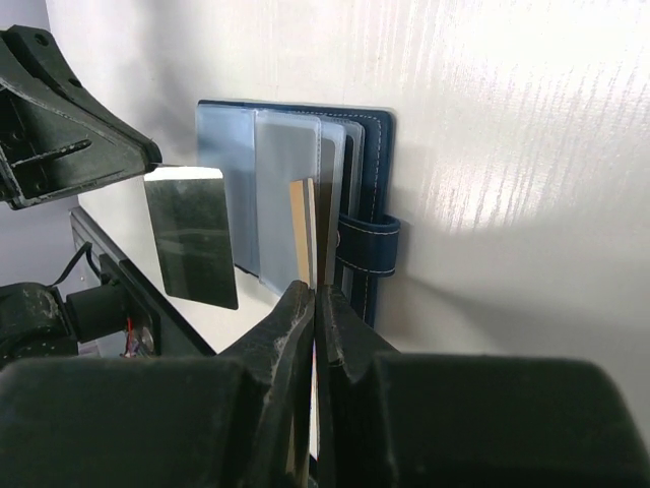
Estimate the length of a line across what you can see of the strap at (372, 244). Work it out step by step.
Actual size ~ 2.5 cm
Endpoints: (339, 243), (397, 246)
Size in pixels = sqrt((397 - 339)**2 + (246 - 243)**2) = 58 px
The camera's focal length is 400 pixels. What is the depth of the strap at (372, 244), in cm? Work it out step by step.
Depth = focal length * actual size / size in pixels = 400 * 2.5 / 58 = 17.2 cm
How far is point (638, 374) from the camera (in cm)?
11.2
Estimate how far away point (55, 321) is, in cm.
43.1
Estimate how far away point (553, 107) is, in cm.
11.4
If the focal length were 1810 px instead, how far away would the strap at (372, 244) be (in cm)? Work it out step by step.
Depth = focal length * actual size / size in pixels = 1810 * 2.5 / 58 = 78.0 cm
